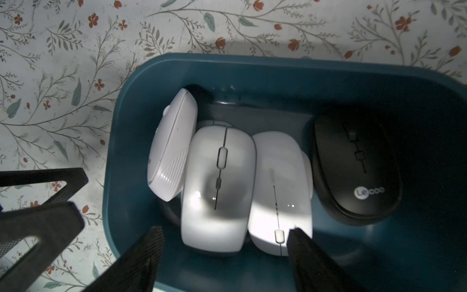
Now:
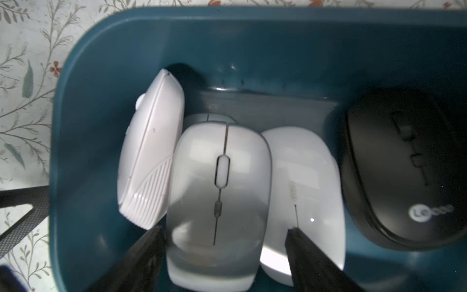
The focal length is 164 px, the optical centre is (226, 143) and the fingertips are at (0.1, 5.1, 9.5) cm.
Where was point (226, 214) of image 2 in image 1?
[224, 187]
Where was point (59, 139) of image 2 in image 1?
[114, 135]
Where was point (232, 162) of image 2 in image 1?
[229, 152]
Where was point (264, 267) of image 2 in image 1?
[251, 235]
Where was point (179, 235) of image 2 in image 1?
[191, 203]
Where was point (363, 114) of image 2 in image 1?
[325, 123]
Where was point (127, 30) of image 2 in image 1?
[164, 67]
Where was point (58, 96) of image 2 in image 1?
[117, 107]
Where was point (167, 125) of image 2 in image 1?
[186, 126]
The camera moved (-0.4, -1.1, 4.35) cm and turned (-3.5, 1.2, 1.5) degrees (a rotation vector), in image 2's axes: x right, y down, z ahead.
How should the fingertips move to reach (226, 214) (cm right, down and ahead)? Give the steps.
Same point in image 1: (224, 187)
Lens distortion: small
Without the rotation = (224, 187) rotated by (3.5, -1.2, -1.5) degrees = (222, 177)
Shift in y = 177 - 214 = -37 px
Pixels from centre = 177 - 143 = 34 px
Depth = (focal length × move down - pixels from centre × move ahead) / shift = (164 × (-1.1) - 34 × 4.35) / (-37) = (-180.4 - 147.9) / (-37) = -328.3 / (-37) = 8.9 cm
Right of the camera ≈ 0.0 cm
Down from the camera ≈ 3.6 cm
From the fingertips = (right, down, depth) - fingertips = (0.0, 3.6, 8.9) - (0.1, 5.1, 9.5) = (-0.1, -1.5, -0.6) cm
Between the fingers? maybe
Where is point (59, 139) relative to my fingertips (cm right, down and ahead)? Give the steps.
Same point in image 1: (114, 135)
Lens distortion: small
Without the rotation = (114, 135) rotated by (3.5, -1.2, -1.5) degrees = (108, 128)
Shift in x = 108 - 59 = 49 px
Pixels from centre = 108 - 226 = -118 px
Depth = (focal length × move right - pixels from centre × move ahead) / shift = (164 × (-0.4) - (-118) × 4.35) / 49 = (-65.6 - (-513.3)) / 49 = 447.7 / 49 = 9.1 cm
Right of the camera = (x - centre x) × depth / focal length = (59 - 226) × 9.1 / 164 = -9.3 cm
Down from the camera = (y - centre y) × depth / focal length = (139 - 143) × 9.1 / 164 = -0.2 cm
From the fingertips = (right, down, depth) - fingertips = (-9.3, -0.2, 9.1) - (0.1, 5.1, 9.5) = (-9.4, -5.3, -0.4) cm
Between the fingers? no
